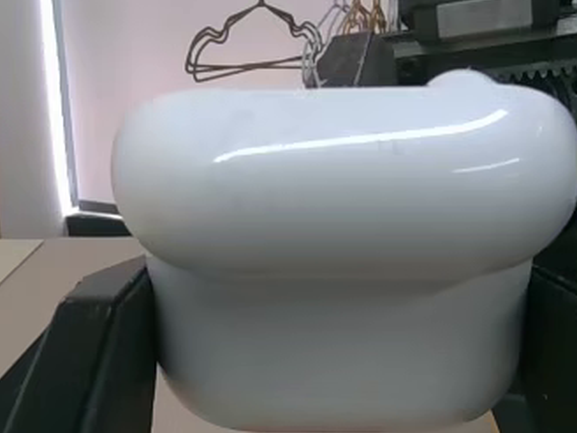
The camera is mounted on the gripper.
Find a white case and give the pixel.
[345, 259]

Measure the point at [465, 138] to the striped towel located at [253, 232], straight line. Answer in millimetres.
This photo doesn't show any striped towel.

